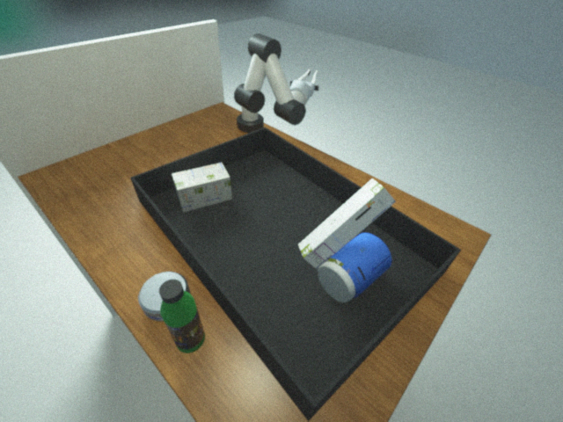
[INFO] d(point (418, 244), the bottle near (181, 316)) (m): 0.49
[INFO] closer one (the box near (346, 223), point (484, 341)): box near (346, 223)
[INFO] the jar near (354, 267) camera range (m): 0.52
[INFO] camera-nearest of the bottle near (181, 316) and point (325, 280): bottle near (181, 316)
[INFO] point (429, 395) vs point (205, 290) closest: point (205, 290)
